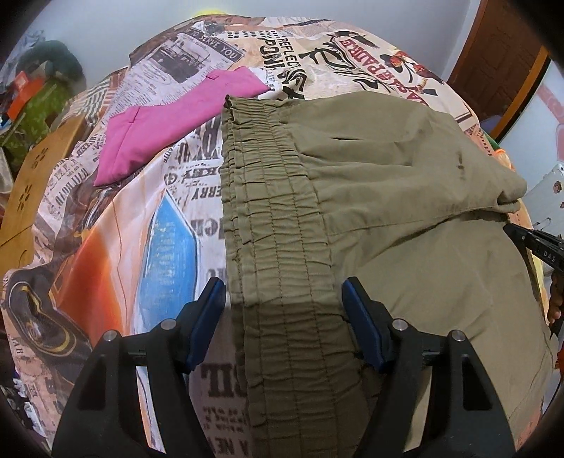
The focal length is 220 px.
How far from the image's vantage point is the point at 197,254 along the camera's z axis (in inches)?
5.05

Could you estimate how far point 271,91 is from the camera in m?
0.213

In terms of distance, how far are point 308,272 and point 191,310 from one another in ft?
0.204

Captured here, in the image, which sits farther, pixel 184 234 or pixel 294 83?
pixel 294 83

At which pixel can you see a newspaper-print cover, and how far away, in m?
(141, 218), 0.160 m

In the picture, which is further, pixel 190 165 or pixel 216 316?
pixel 190 165

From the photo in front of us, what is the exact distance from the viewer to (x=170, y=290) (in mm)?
116

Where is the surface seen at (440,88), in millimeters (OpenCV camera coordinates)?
(322, -284, 284)

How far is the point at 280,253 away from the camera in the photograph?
118 mm

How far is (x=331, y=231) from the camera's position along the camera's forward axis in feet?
0.413

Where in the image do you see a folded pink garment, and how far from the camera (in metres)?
(169, 120), 0.222 metres

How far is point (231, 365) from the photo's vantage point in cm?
9.0

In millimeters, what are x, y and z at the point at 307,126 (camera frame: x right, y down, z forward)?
(24, -101, 200)

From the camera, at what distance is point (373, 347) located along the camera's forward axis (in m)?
0.068

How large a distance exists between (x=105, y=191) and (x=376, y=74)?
498mm

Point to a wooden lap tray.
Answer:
(31,176)

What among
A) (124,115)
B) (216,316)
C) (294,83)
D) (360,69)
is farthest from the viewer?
(360,69)

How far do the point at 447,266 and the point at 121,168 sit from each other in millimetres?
344

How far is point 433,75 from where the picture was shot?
0.979 ft

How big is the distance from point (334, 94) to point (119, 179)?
0.300m
